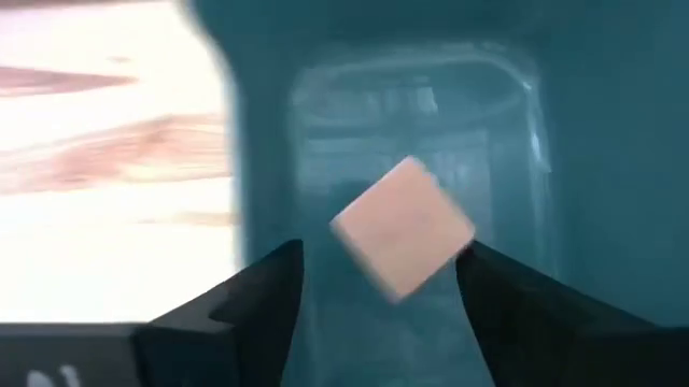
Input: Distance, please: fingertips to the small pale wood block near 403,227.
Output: 17 mm
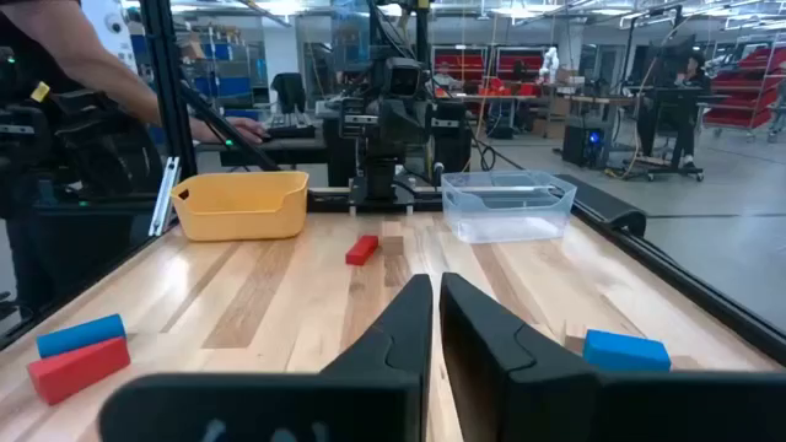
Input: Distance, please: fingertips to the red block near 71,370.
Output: 361 mm
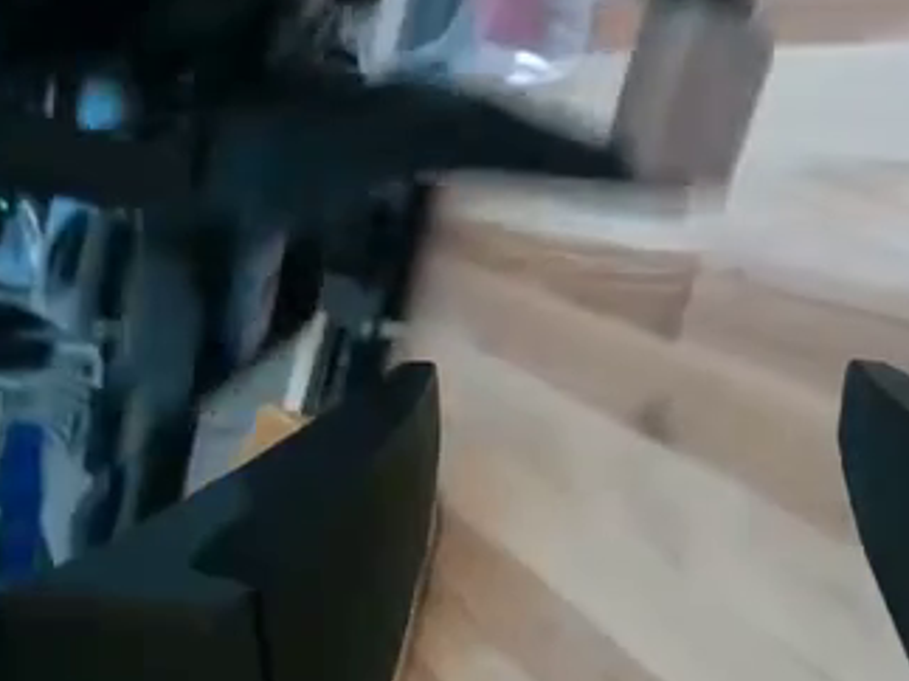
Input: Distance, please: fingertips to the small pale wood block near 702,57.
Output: 76 mm
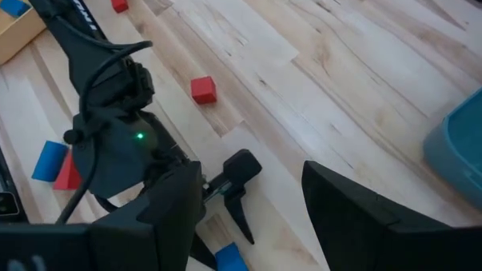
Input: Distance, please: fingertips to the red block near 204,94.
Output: 279 mm
